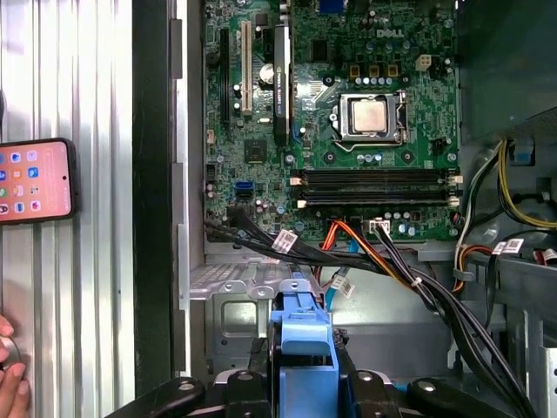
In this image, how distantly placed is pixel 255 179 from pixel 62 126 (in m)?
0.206

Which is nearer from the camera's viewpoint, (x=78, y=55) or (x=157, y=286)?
(x=157, y=286)

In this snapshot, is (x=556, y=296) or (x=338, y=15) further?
(x=338, y=15)

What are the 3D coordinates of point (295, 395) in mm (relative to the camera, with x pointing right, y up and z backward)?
(6, -61, -115)

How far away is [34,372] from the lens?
344mm

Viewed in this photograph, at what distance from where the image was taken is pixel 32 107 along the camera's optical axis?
13.65 inches

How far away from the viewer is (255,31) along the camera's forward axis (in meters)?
0.329

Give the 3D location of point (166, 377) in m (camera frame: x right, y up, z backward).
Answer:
(-0.056, -0.082, -0.171)

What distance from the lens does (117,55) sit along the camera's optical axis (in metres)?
0.347

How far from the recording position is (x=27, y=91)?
0.347 m

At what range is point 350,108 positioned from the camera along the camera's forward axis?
327mm

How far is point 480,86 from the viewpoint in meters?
0.309

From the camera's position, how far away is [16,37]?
348 millimetres

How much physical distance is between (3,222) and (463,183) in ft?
1.496

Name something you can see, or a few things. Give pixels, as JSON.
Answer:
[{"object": "cables", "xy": [383, 262]}]

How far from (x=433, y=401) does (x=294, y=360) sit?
1.80 inches

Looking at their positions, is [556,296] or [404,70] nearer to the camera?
[556,296]

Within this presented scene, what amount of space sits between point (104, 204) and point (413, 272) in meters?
0.298
